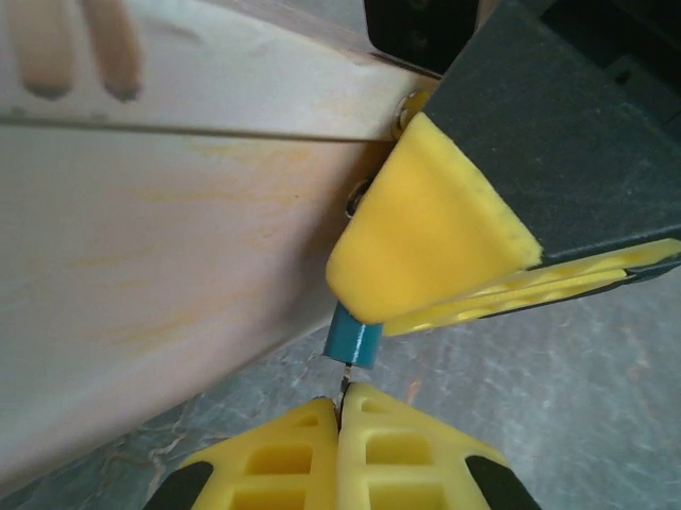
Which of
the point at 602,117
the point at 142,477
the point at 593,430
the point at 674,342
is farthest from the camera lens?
the point at 674,342

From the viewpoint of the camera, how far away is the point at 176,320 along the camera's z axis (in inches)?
3.09

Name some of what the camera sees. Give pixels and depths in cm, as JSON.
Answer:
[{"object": "capacitor", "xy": [353, 342], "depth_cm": 9.1}]

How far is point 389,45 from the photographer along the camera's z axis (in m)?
0.154

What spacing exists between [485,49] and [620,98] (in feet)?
0.084

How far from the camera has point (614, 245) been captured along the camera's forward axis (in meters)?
0.068

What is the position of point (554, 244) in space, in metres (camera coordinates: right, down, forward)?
(0.036, -0.002, 0.068)

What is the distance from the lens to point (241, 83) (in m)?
0.064

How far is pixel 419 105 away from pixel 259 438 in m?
0.079

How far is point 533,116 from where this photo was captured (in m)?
0.075

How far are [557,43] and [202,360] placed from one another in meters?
0.095

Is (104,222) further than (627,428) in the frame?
No

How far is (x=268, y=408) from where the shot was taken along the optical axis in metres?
0.190

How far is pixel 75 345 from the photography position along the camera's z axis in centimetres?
6.5

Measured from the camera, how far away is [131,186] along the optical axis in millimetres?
60

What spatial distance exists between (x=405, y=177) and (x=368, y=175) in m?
0.023

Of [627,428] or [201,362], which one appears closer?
[201,362]

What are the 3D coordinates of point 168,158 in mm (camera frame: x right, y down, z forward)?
(-25, -15, 62)
